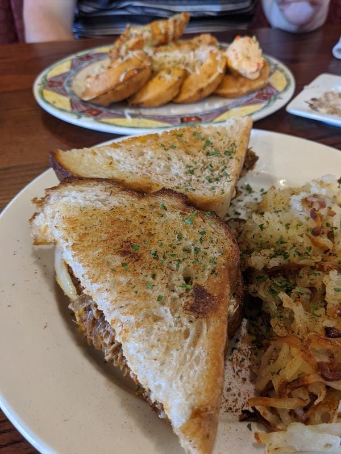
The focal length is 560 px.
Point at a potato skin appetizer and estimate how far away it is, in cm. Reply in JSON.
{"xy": [173, 68], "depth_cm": 54.2}
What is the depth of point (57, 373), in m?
0.30
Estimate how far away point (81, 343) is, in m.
0.32
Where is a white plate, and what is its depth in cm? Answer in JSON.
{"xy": [142, 118], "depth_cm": 50.2}
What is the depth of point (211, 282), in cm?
31.0
